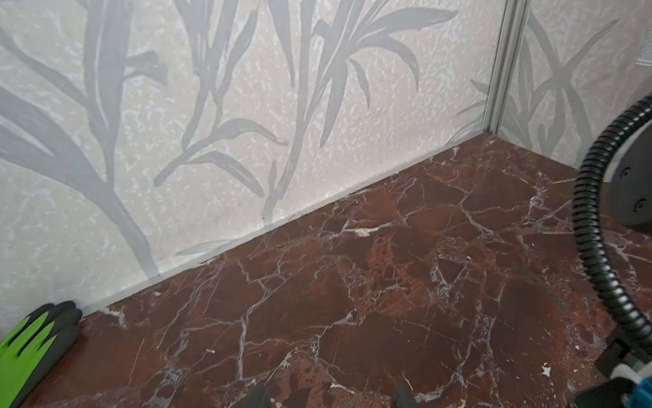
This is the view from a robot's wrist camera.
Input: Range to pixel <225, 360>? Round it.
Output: I'd estimate 38 centimeters.
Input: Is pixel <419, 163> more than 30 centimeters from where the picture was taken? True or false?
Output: true
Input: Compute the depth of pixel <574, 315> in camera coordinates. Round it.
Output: 38 centimeters or so.
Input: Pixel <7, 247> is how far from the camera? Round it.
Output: 41 centimeters.
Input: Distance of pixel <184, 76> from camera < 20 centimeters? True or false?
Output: false
